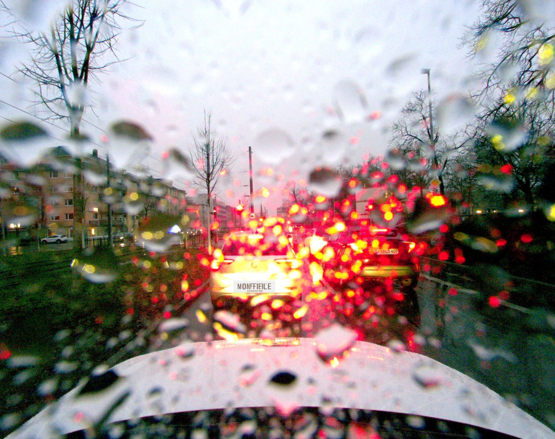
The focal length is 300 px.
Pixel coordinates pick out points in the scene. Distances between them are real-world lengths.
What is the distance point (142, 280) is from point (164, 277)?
62 cm

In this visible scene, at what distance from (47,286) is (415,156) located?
15004 millimetres

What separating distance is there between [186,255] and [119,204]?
63.1 m

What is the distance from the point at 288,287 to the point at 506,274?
7055mm

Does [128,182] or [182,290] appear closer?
[182,290]

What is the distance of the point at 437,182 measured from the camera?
14.2 meters

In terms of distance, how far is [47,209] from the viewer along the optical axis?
57.7 m

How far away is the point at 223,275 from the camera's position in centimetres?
529

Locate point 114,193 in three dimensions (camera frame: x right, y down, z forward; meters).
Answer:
(-37.87, -6.00, 69.06)

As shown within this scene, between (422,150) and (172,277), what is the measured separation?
40.6ft

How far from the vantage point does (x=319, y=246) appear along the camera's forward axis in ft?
45.2

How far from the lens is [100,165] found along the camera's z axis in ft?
219

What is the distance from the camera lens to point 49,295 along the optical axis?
6.71m

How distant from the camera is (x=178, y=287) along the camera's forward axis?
678 cm

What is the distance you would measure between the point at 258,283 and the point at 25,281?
8178 millimetres

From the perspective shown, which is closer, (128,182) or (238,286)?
(238,286)

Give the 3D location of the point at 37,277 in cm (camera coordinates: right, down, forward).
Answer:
(-789, 187, 967)

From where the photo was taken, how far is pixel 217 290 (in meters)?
5.21

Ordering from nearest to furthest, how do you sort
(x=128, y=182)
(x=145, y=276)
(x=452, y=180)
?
(x=145, y=276) → (x=452, y=180) → (x=128, y=182)

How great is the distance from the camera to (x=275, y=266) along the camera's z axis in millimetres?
5256

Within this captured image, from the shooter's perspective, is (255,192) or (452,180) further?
(255,192)

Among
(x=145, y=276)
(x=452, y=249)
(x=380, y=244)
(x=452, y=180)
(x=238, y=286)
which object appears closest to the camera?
(x=238, y=286)

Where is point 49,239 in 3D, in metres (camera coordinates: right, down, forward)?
(-41.34, 3.63, 53.38)
